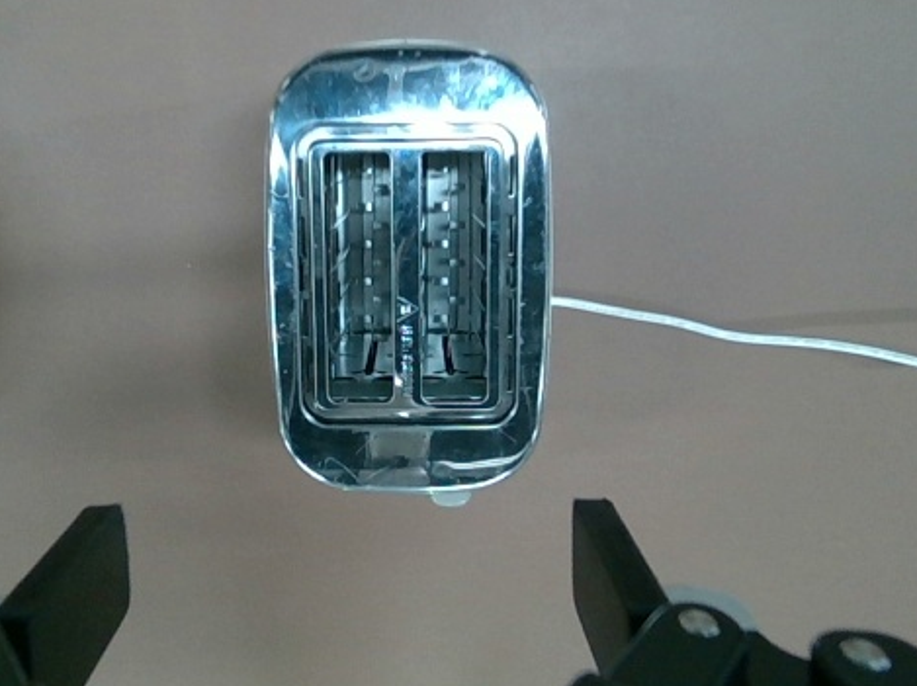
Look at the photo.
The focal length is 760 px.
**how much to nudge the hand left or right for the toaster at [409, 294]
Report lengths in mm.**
Roughly 19 mm to the right for the toaster at [409, 294].

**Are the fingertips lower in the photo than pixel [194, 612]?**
No.

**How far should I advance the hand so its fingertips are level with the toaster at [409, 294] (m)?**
Estimated 0.25 m.

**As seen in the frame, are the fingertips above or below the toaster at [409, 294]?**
The fingertips appear below the toaster at [409, 294] in the frame.

